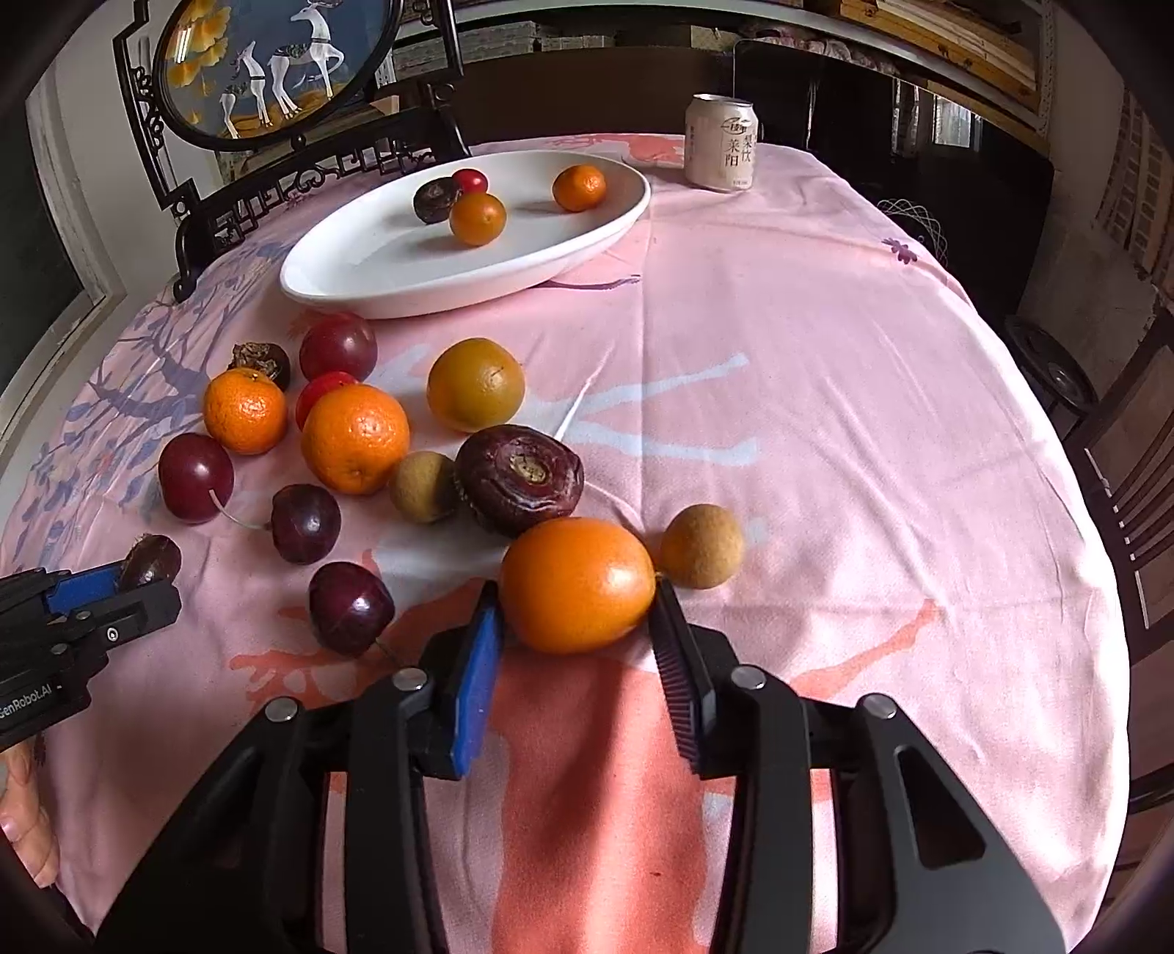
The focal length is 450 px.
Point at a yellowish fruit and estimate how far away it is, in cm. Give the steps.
Position in the image: (703, 544)
Edge pixels: (697, 588), (707, 503)
Span in the image = √((707 − 697)² + (588 − 503)²) = 86 px
Real span ≈ 2.4 cm
Depth = focal length × real span / span in the image = 450 × 2.4 / 86 = 12.6 cm
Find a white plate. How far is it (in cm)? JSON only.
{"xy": [368, 260], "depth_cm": 27.3}
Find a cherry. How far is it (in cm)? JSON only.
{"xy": [352, 607], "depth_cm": 11.2}
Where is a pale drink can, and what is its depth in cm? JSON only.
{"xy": [719, 124], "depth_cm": 27.7}
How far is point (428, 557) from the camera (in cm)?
14.2
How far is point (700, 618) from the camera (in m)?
0.12
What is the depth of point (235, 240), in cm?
38.5
